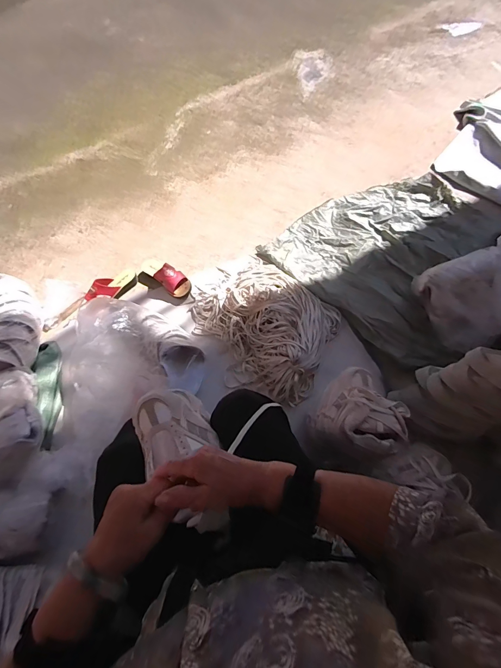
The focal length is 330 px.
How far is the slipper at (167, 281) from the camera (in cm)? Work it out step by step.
Edges: (141, 269), (191, 288)
Actual size across the view ≈ 19.3 cm
Size in pixels = sqrt((191 - 141)^2 + (288 - 269)^2) = 53 px
Depth = focal length * actual size / size in pixels = 330 * 19.3 / 53 = 120.2 cm
